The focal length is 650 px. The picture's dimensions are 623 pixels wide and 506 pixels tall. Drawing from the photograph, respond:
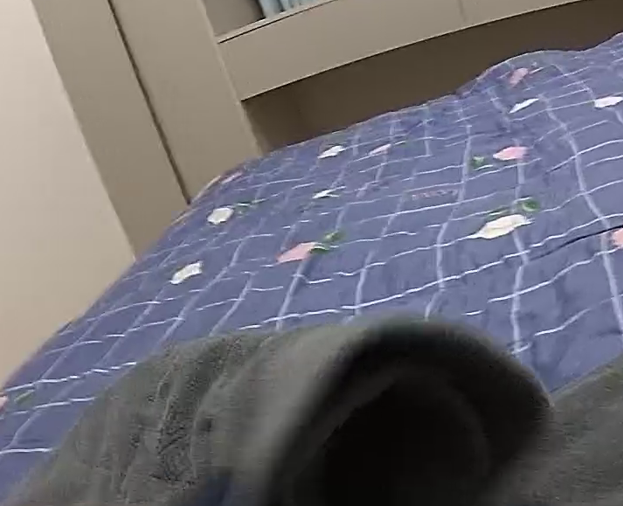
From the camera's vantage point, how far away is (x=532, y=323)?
375 millimetres

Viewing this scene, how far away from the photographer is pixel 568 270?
41.0 cm

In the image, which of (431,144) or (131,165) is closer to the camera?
(431,144)

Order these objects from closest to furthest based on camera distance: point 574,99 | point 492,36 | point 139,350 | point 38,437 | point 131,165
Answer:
1. point 38,437
2. point 139,350
3. point 574,99
4. point 492,36
5. point 131,165

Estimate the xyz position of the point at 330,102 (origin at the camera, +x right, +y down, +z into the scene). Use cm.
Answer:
(5.5, -46.5, 198.7)

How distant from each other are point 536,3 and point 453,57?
0.998 ft

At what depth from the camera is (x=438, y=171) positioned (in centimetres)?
79.9

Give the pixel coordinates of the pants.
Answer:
(406, 421)

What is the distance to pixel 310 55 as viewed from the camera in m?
1.807

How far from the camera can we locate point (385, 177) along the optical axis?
0.848 metres

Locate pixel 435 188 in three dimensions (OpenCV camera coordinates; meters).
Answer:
(0.140, -0.075, 0.737)

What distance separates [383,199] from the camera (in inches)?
29.67

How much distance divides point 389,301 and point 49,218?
1.536m

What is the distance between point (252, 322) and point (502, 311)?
0.220 meters

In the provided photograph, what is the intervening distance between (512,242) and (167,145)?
163.5cm

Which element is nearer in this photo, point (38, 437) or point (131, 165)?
point (38, 437)

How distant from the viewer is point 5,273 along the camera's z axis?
1.573 meters

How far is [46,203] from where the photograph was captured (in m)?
1.795
